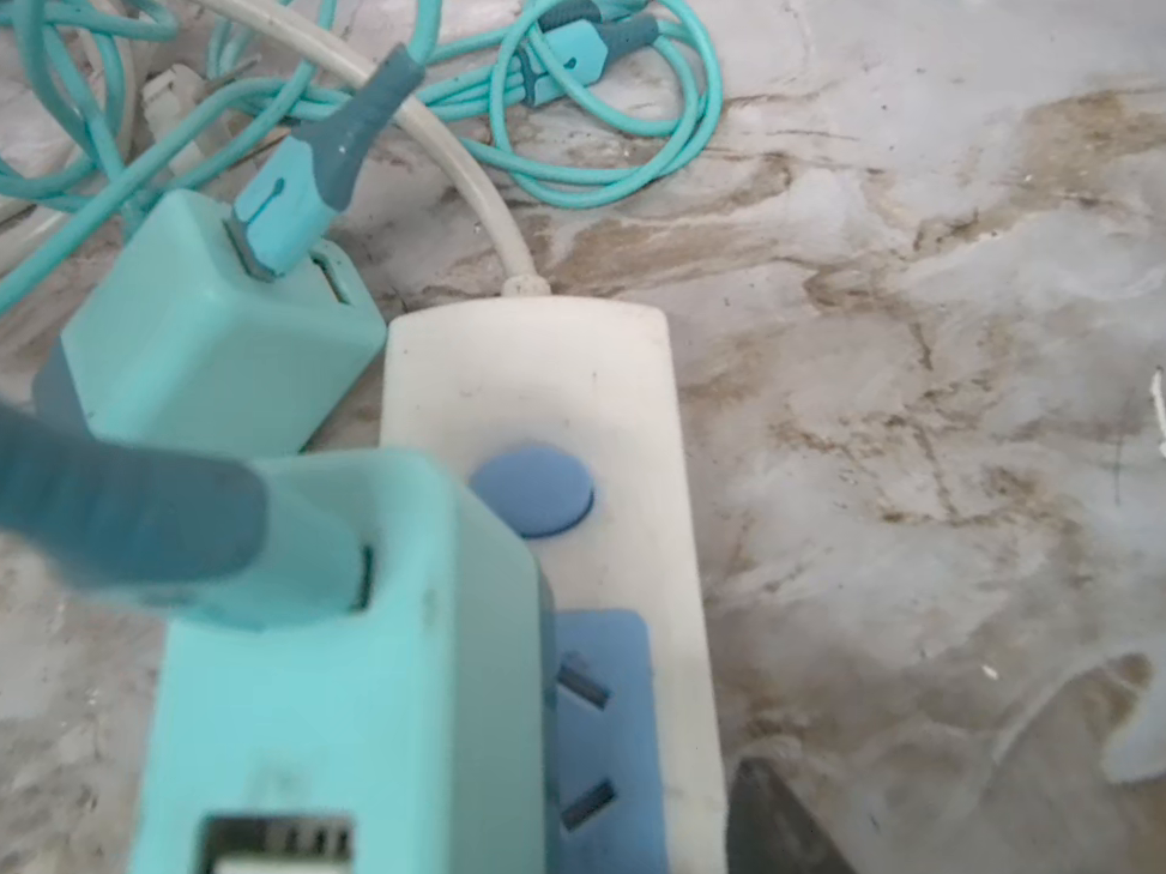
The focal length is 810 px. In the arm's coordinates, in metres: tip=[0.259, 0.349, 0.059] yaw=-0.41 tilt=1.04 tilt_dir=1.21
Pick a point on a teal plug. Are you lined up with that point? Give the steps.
Teal plug: at (357, 814)
Going straight down, the gripper lands at: (508, 805)
Error right in the picture ≈ -0.007 m
Error up in the picture ≈ -0.004 m
Picture right, in the arm's axes = (cos(yaw), sin(yaw)) = (cos(-0.41), sin(-0.41)) = (0.917, -0.399)
Picture up, in the arm's axes = (-sin(yaw), cos(yaw)) = (0.399, 0.917)
Move = error right * picture right + error up * picture up = -0.007 * (0.917, -0.399) + (-0.004) * (0.399, 0.917) = (-0.008, -0.001) m
Goal = tip + move = (0.259, 0.349) + (-0.008, -0.001) = (0.251, 0.348) m
Length of the move = sqrt((-0.008)^2 + (-0.001)^2) = 0.008 m
Lined up (within 0.02 m)? 0.008 < 0.02, so yes
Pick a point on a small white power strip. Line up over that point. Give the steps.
Small white power strip: at (541, 378)
Going straight down, the gripper lands at: (508, 805)
Error right in the picture ≈ 0.004 m
Error up in the picture ≈ 0.061 m
Picture right, in the arm's axes = (cos(yaw), sin(yaw)) = (cos(-0.41), sin(-0.41)) = (0.917, -0.399)
Picture up, in the arm's axes = (-sin(yaw), cos(yaw)) = (0.399, 0.917)
Move = error right * picture right + error up * picture up = 0.004 * (0.917, -0.399) + 0.061 * (0.399, 0.917) = (0.028, 0.054) m
Goal = tip + move = (0.259, 0.349) + (0.028, 0.054) = (0.287, 0.403) m
Length of the move = sqrt(0.028^2 + 0.054^2) = 0.061 m
Lined up before moving (within 0.02 m)? 0.061 >= 0.02, so no
